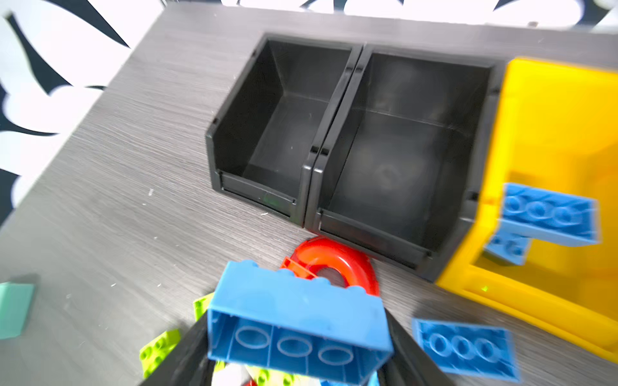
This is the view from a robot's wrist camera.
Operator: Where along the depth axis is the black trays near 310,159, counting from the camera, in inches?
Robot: Roughly 7.3 in
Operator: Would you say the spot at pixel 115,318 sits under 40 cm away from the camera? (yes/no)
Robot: Yes
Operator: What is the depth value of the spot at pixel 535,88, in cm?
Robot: Roughly 17.8 cm
